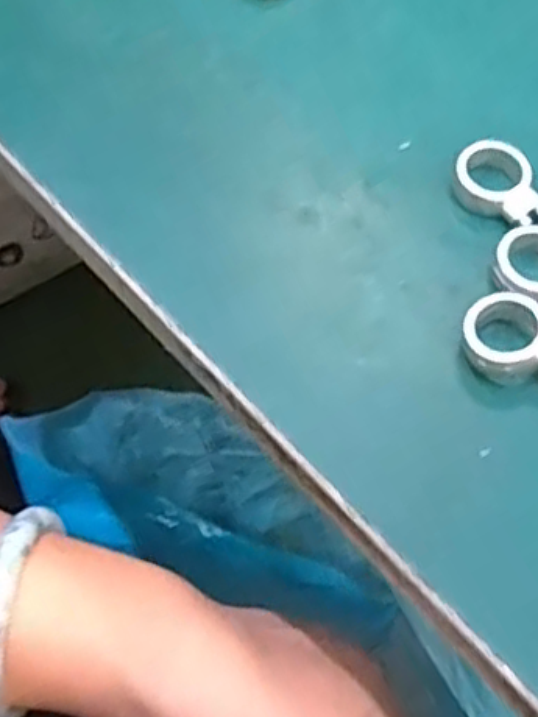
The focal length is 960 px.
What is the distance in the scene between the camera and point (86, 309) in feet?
3.613

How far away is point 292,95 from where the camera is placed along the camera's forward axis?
0.345 m

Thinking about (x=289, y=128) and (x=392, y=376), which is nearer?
(x=392, y=376)

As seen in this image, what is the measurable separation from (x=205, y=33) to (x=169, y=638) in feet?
0.708

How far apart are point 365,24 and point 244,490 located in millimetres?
224

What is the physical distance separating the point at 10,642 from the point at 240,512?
0.190m

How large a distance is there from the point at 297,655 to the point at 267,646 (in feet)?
0.035

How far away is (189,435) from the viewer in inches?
17.68

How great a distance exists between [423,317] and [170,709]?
14.4cm

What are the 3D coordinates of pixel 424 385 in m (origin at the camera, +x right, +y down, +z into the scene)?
(0.048, 0.008, 0.290)

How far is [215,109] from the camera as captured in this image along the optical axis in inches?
13.47

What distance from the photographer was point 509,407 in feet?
0.937

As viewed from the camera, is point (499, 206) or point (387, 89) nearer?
point (499, 206)

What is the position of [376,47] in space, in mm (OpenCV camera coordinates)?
(41, -118, 359)

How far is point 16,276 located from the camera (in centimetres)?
103.9

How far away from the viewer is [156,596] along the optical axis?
1.046ft

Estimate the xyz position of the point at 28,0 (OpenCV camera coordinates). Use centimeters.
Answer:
(-8.8, -13.2, 36.0)

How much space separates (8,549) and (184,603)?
5.9cm

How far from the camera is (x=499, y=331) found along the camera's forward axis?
0.300 meters

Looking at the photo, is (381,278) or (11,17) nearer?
(381,278)

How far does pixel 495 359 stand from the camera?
0.923 ft
